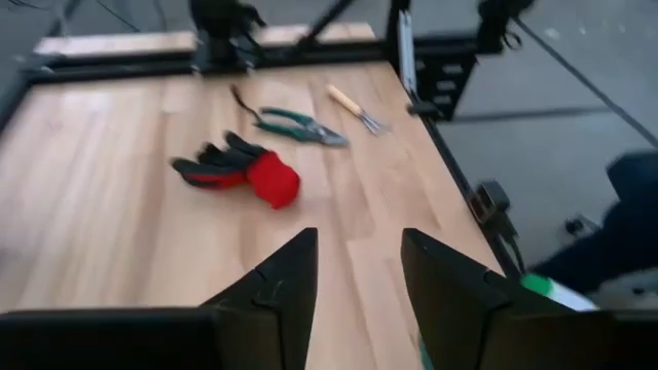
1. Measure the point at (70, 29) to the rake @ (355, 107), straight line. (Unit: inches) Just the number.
112.6
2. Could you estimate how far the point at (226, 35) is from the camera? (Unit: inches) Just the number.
25.9
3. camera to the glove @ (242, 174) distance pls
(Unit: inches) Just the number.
18.6
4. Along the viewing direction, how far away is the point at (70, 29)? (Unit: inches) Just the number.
95.6
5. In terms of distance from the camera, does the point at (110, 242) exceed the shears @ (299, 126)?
No
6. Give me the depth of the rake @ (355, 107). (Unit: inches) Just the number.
24.6
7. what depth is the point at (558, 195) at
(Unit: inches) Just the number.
64.7
